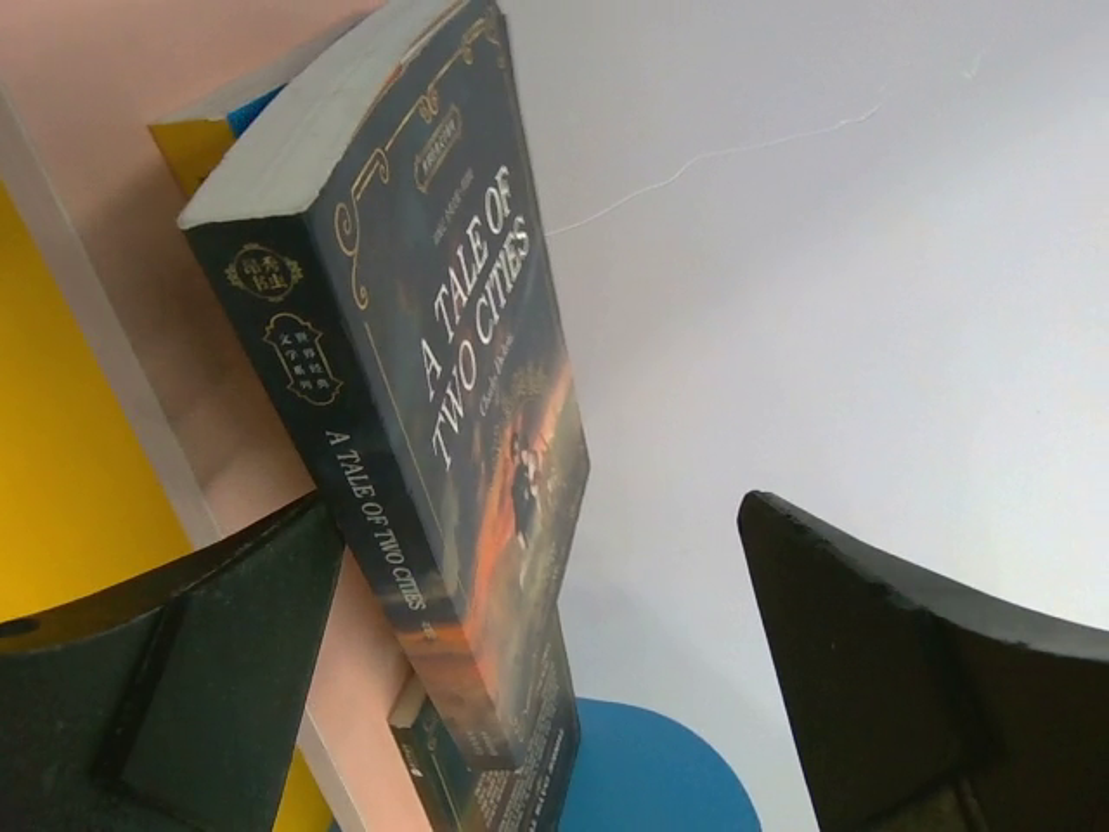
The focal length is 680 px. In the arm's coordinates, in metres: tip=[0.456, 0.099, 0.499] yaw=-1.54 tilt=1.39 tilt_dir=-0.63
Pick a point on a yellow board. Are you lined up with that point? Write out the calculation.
Yellow board: pixel (87, 512)
Spot straight below the gripper: (453, 505)
Offset right in the image ~ 0.065 m, after correcting for the viewing angle (in raw pixels, the point is left of the landing spot)
Offset up in the image ~ -0.017 m
Image right, in the arm's axes = (cos(yaw), sin(yaw)) = (cos(-1.54), sin(-1.54)) = (0.031, -1.000)
Image up, in the arm's axes = (-sin(yaw), cos(yaw)) = (1.000, 0.031)
Move = offset right * image right + offset up * image up = 0.065 * (0.031, -1.000) + (-0.017) * (1.000, 0.031) = (-0.015, -0.066) m
New position = tip + move = (0.456, 0.099) + (-0.015, -0.066) = (0.441, 0.033) m
Distance to move = sqrt((-0.015)**2 + (-0.066)**2) = 0.068 m
Lined up (within 0.02 m)? 0.068 >= 0.02, so no
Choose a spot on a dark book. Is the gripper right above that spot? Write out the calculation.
Dark book: pixel (368, 241)
Spot straight below the gripper: (453, 505)
Offset right in the image ~ -0.045 m
Offset up in the image ~ 0.048 m
Image right, in the arm's axes = (cos(yaw), sin(yaw)) = (cos(-1.54), sin(-1.54)) = (0.031, -1.000)
Image up, in the arm's axes = (-sin(yaw), cos(yaw)) = (1.000, 0.031)
Move = offset right * image right + offset up * image up = -0.045 * (0.031, -1.000) + 0.048 * (1.000, 0.031) = (0.047, 0.046) m
New position = tip + move = (0.456, 0.099) + (0.047, 0.046) = (0.503, 0.145) m
Distance to move = sqrt(0.047**2 + 0.046**2) = 0.066 m
Lined up (within 0.02 m)? 0.066 >= 0.02, so no
